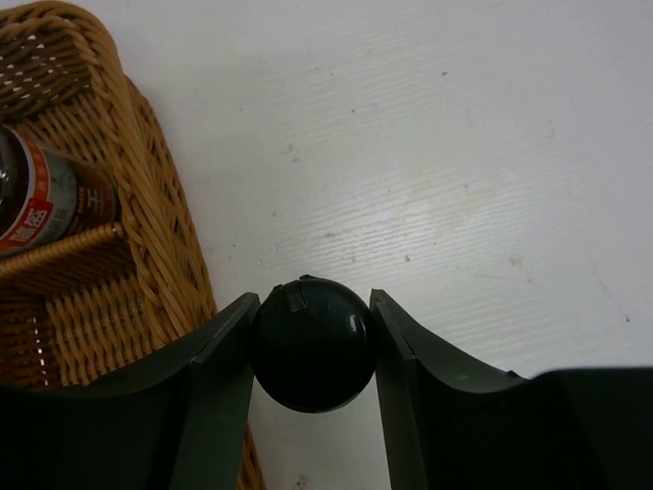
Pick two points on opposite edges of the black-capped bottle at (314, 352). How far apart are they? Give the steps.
Actual span ≈ 4.3 cm
Endpoints: (314, 277), (314, 412)
Apparent span = 412 - 277 = 135 px
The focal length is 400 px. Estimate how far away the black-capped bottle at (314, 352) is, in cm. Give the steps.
Depth = focal length · actual span / apparent span = 400 · 4.3 / 135 = 12.7 cm
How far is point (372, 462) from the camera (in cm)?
21.8
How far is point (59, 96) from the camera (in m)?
0.240
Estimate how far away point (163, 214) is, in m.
0.185
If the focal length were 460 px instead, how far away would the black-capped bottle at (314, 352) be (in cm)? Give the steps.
Depth = focal length · actual span / apparent span = 460 · 4.3 / 135 = 14.7 cm
